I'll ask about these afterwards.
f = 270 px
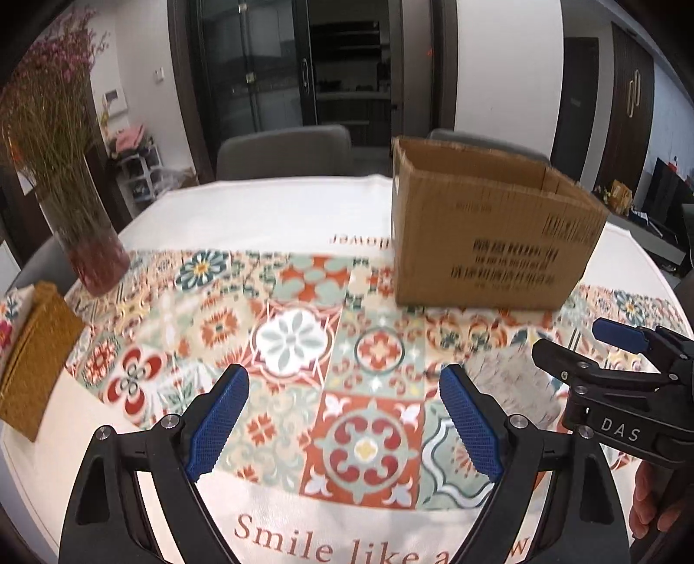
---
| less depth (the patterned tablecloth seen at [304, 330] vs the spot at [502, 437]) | The spot at [502, 437] |
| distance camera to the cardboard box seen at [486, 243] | 22 cm |
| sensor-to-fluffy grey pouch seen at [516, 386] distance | 19 cm |
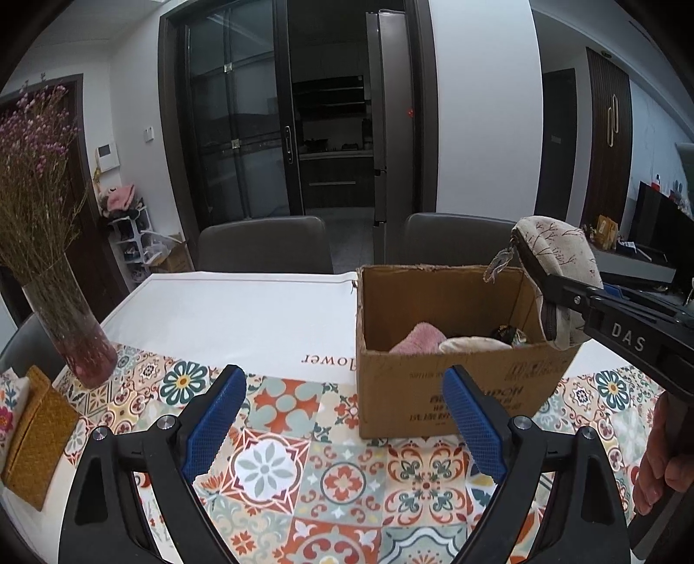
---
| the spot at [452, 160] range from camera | 110 cm |
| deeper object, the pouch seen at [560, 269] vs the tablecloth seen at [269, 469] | The tablecloth |
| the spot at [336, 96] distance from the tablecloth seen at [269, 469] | 346 cm |
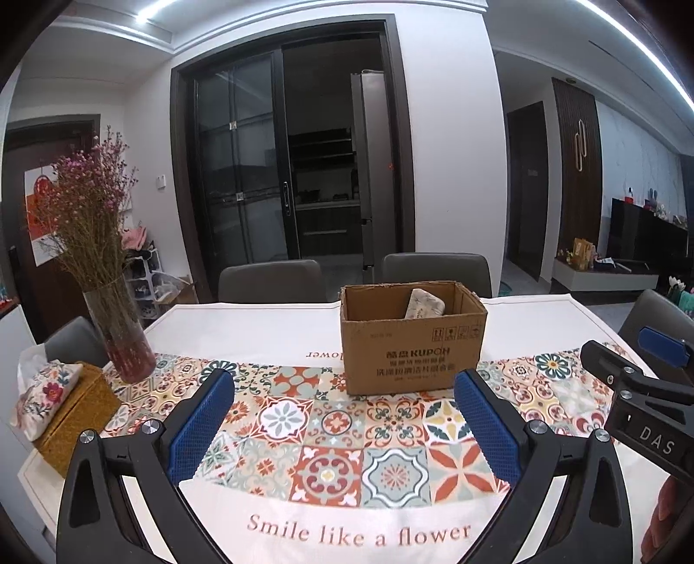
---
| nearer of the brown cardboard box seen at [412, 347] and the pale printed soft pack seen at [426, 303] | The brown cardboard box |
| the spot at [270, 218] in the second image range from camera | 64 cm |
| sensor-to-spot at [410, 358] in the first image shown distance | 25 cm |
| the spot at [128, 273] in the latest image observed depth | 153 cm |
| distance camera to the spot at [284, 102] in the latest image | 129 cm |
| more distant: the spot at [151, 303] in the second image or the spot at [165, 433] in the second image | The spot at [151, 303] in the second image |
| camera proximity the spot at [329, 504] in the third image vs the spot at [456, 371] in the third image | The spot at [329, 504] in the third image |
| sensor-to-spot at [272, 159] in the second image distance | 132 cm |
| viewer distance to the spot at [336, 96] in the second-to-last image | 256 cm |
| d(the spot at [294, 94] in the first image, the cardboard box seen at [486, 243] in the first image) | 146 cm |
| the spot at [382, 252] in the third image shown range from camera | 177 cm |
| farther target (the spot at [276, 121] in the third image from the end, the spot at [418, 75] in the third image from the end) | The spot at [276, 121] in the third image from the end |
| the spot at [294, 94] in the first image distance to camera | 115 cm |
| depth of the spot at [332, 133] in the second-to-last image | 299 cm |
